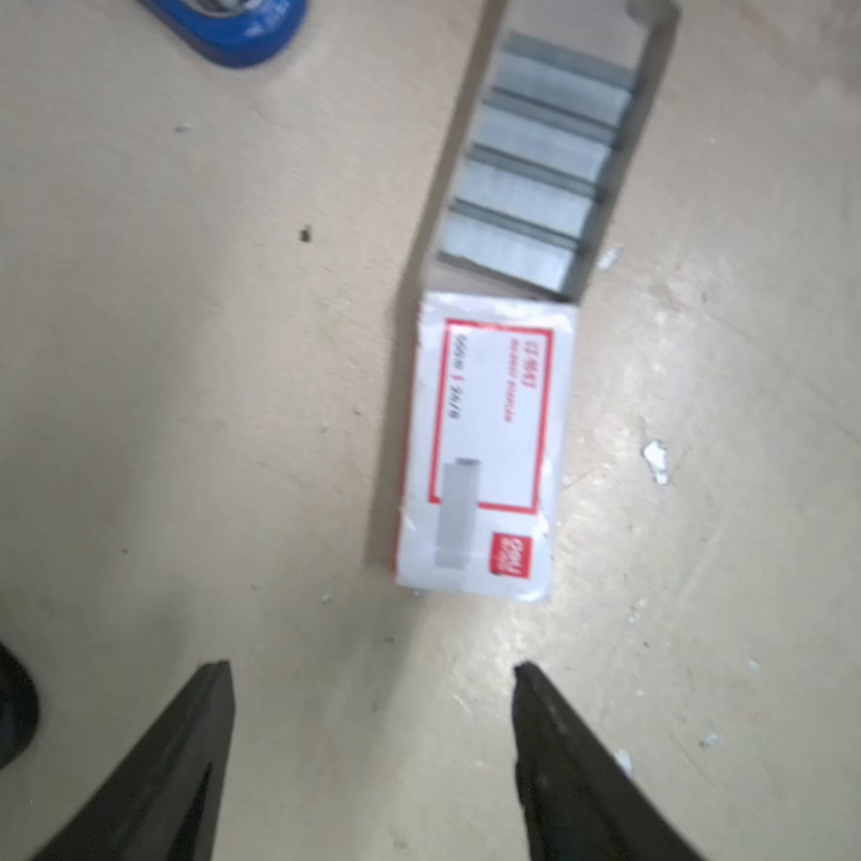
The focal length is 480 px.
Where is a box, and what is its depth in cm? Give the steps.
Position in the image: (569, 61)
Opposite edges: (417, 266), (579, 303)
Size in pixels = sqrt((579 - 417)^2 + (303 - 266)^2) = 166 px
Actual size ≈ 4.4 cm
Distance = focal length * actual size / size in pixels = 480 * 4.4 / 166 = 12.7 cm
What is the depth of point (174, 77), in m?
0.13
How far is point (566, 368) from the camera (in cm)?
11.7
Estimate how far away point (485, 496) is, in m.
0.12
